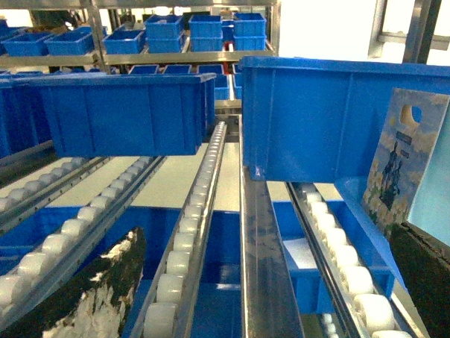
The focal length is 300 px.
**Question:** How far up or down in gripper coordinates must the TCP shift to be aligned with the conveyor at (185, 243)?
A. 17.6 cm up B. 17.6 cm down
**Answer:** B. 17.6 cm down

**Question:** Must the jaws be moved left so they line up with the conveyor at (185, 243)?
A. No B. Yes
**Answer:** B. Yes

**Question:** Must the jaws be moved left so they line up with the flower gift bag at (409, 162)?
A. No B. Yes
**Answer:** A. No

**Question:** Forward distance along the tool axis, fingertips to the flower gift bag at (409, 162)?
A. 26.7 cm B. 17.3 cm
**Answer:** B. 17.3 cm

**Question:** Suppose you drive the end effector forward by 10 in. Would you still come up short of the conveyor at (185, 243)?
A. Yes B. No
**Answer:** B. No

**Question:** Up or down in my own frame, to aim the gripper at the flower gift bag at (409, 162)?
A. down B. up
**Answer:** A. down

